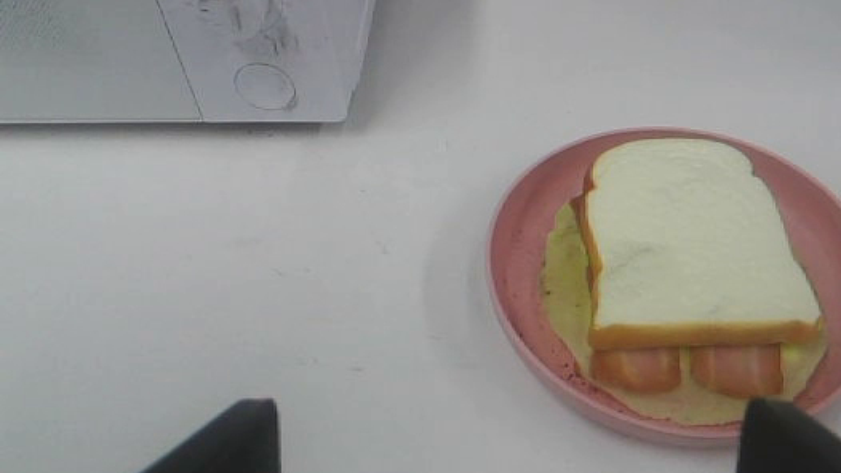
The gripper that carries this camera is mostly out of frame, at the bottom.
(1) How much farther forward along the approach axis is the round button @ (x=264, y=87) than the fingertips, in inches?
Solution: 15.9 in
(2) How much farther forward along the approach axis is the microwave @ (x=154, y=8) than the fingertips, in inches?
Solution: 14.9 in
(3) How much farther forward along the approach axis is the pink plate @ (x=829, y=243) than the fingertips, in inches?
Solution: 12.6 in
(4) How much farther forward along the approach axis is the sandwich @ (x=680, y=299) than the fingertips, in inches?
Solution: 9.8 in
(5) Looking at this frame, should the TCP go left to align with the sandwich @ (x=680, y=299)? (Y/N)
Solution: N
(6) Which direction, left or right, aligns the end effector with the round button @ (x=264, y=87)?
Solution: left
